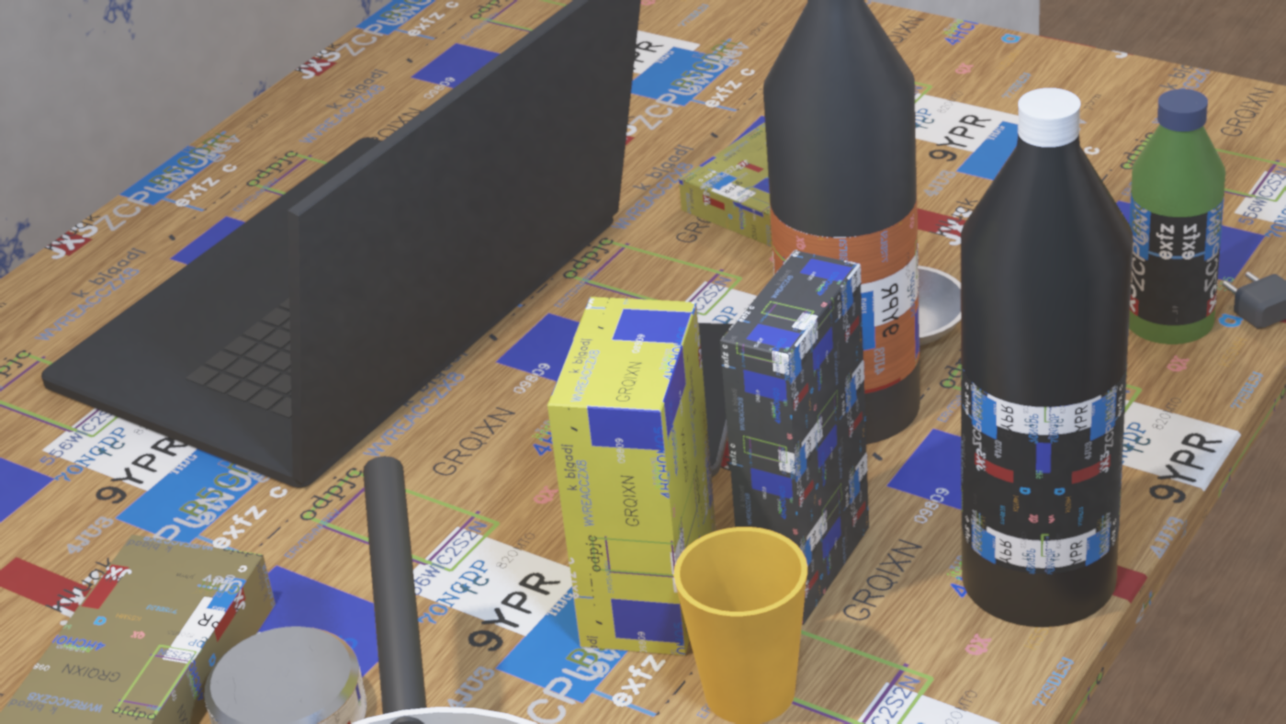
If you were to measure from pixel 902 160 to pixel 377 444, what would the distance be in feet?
1.28

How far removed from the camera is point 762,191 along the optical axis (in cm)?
162.5

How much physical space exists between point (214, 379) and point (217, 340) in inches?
1.87

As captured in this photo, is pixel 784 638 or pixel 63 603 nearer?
pixel 784 638

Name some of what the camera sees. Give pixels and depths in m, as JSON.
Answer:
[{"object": "box", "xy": [632, 469], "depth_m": 1.213}, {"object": "laptop", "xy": [377, 261], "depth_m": 1.386}]

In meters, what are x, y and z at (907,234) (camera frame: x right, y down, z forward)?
(0.156, -0.075, 1.357)

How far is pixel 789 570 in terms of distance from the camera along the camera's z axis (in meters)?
1.23

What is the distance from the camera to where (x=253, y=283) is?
1.61 metres

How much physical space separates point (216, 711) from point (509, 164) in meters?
0.42

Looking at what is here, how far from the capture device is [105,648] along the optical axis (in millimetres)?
1274

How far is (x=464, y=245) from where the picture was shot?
4.835 feet

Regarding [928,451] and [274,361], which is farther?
[274,361]

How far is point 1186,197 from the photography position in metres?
1.42

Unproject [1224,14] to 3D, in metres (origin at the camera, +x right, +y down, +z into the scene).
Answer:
(0.910, -0.544, 3.584)

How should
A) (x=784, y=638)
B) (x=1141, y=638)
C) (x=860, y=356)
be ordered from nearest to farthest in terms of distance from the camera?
1. (x=784, y=638)
2. (x=860, y=356)
3. (x=1141, y=638)

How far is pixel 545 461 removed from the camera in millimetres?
1441

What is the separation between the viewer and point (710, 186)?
64.45 inches

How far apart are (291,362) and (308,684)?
0.707 feet
